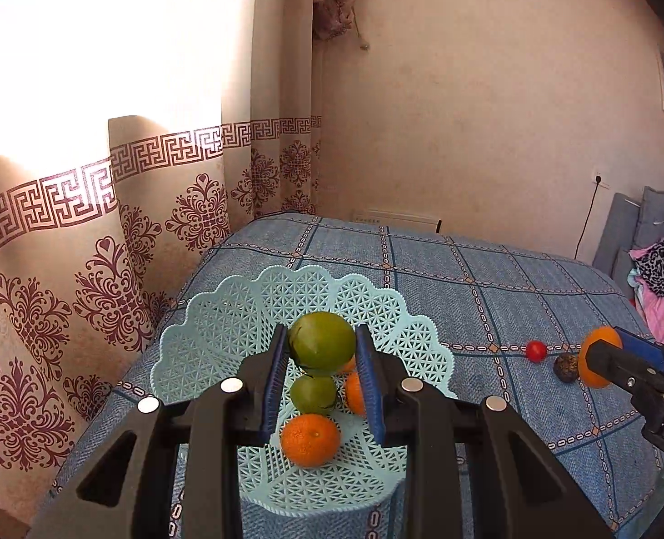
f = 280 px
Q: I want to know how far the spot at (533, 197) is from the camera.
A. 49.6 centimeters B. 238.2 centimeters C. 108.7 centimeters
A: C.
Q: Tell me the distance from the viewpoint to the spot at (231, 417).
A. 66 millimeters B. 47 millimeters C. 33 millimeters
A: A.
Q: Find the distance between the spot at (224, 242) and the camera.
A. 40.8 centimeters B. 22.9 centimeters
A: A.
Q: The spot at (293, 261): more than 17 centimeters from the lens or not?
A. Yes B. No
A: A.
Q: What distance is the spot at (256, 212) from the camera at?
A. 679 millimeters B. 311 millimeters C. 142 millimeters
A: A.
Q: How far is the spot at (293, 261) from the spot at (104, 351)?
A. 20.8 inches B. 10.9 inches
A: B.
